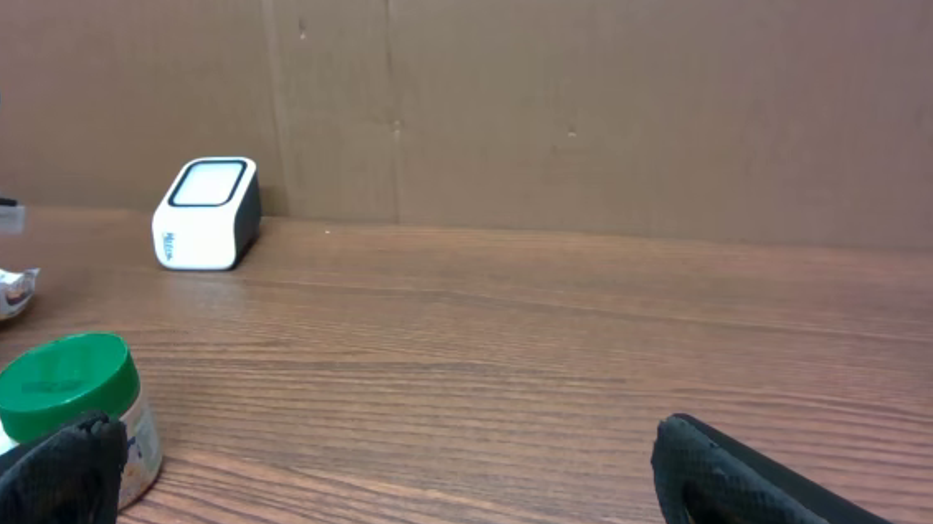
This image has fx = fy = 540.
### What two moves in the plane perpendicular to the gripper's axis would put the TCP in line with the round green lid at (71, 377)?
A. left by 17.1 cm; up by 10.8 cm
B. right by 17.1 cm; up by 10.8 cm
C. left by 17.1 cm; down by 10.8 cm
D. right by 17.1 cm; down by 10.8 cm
C

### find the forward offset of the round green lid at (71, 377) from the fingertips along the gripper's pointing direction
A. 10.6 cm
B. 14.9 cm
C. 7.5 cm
B

